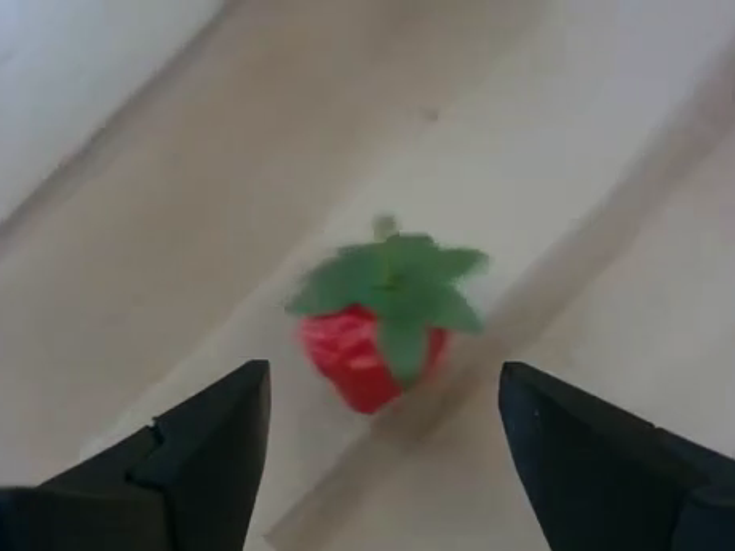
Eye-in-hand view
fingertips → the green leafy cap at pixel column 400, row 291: 1.9 centimetres
